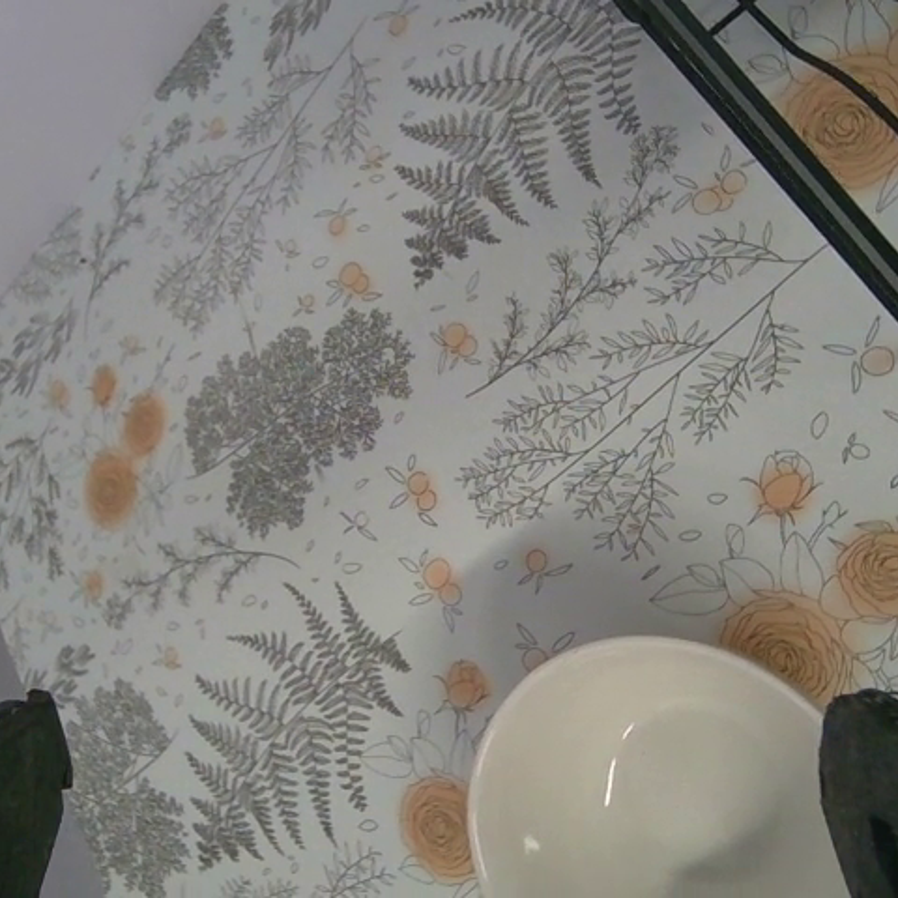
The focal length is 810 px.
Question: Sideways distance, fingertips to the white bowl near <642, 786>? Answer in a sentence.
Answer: The horizontal offset in the image from the tool tip to the white bowl near <642, 786> is 7.0 cm to the right.

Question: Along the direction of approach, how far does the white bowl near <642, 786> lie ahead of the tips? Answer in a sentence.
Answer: Ignoring sideways offset, the white bowl near <642, 786> is ahead of the fingertips along the gripper's pointing direction by 12.4 cm.

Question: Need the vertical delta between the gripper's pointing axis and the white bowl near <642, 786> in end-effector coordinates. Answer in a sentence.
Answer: Seen from the wrist camera, the white bowl near <642, 786> sits off the gripper axis vertically, at 14.4 cm down.

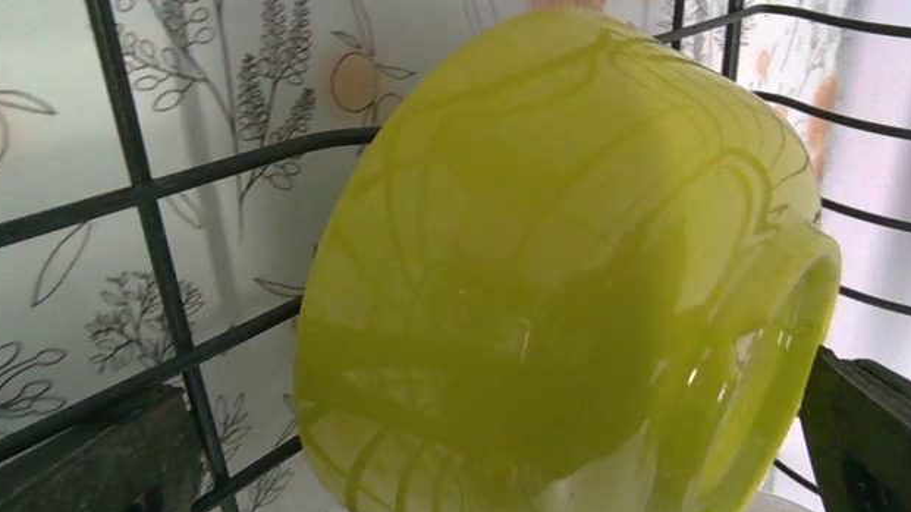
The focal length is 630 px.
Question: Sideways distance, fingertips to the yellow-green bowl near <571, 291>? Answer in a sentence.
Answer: The horizontal offset in the image from the tool tip to the yellow-green bowl near <571, 291> is 0.9 cm to the right.

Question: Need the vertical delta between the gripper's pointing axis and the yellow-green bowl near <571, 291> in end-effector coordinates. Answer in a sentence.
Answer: Seen from the wrist camera, the yellow-green bowl near <571, 291> sits off the gripper axis vertically, at 2.6 cm up.

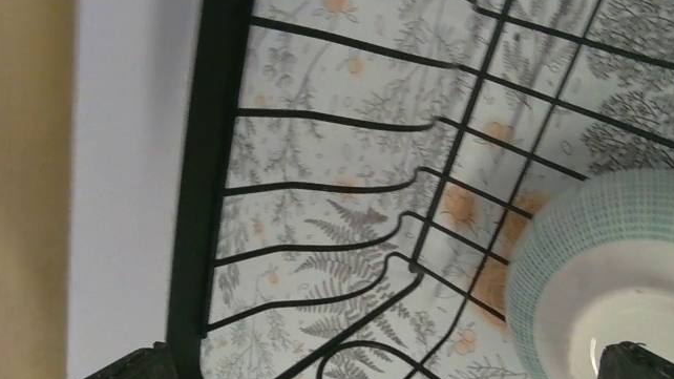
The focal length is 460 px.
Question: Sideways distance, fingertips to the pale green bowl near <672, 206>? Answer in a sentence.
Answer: The horizontal offset in the image from the tool tip to the pale green bowl near <672, 206> is 9.7 cm to the right.

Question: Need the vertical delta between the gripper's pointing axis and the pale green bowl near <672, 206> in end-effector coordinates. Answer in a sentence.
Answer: Seen from the wrist camera, the pale green bowl near <672, 206> sits off the gripper axis vertically, at 0.7 cm up.

